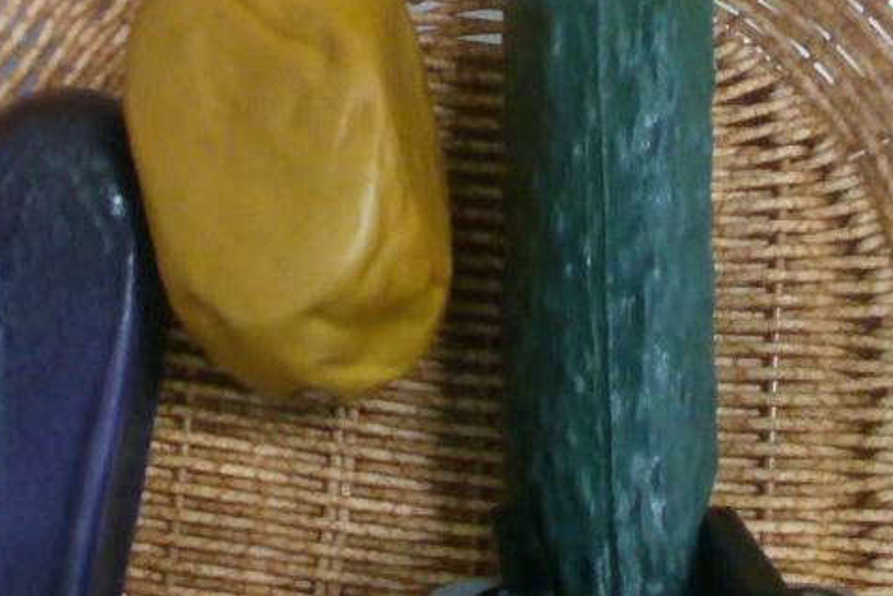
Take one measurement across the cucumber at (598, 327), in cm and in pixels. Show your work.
Real size ≈ 3.0 cm
Opposite edges: (507, 326), (710, 330)
Size in the image = √((710 − 507)² + (330 − 326)²) = 203 px
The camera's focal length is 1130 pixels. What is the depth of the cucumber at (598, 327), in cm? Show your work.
Distance from the camera = focal length × real size / size in the image = 1130 × 3.0 / 203 = 16.7 cm
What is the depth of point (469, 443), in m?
0.234
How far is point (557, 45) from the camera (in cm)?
16.4
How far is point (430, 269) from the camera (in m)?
0.199
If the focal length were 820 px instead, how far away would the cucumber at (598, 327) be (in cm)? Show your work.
Distance from the camera = focal length × real size / size in the image = 820 × 3.0 / 203 = 12.1 cm
